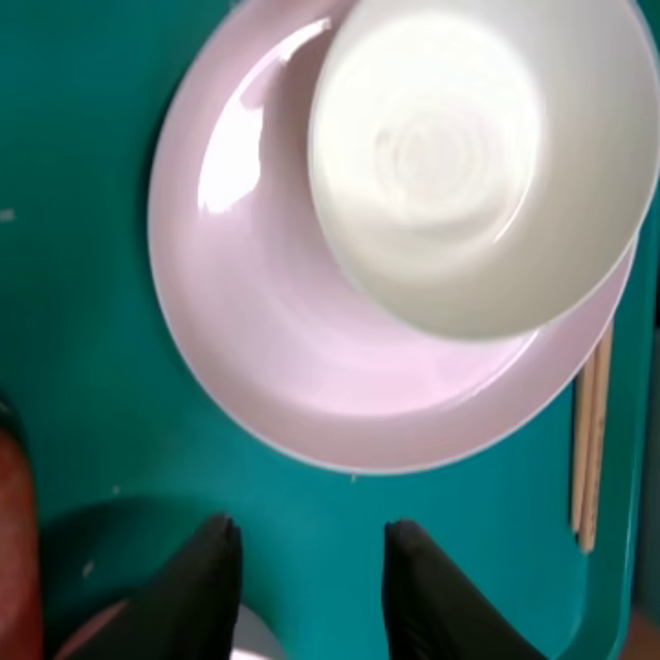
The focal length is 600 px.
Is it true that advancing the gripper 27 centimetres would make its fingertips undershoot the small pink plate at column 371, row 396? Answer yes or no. no
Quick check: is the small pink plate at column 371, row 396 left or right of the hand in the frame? right
